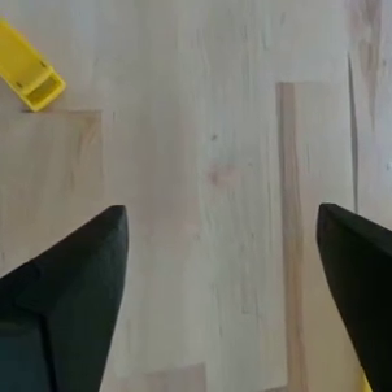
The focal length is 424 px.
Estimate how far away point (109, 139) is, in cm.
19.1
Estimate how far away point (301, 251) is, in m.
0.217
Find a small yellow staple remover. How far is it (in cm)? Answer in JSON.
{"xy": [20, 65], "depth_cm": 16.1}
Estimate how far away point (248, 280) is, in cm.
20.9
